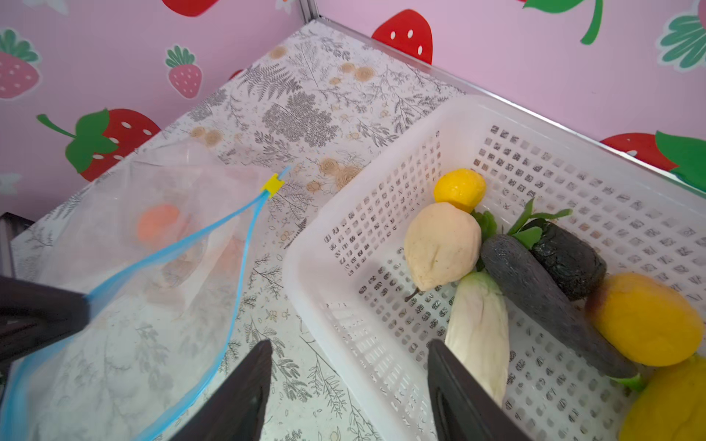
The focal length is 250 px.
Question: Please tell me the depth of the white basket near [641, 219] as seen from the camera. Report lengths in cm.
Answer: Looks like 20.4 cm.

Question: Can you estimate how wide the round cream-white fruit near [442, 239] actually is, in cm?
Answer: roughly 7.6 cm

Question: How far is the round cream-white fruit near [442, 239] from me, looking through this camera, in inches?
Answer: Roughly 9.2 in from the viewpoint.

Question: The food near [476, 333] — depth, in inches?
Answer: Looks like 8.5 in.

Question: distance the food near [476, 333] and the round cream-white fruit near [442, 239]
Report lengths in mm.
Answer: Estimated: 81 mm.

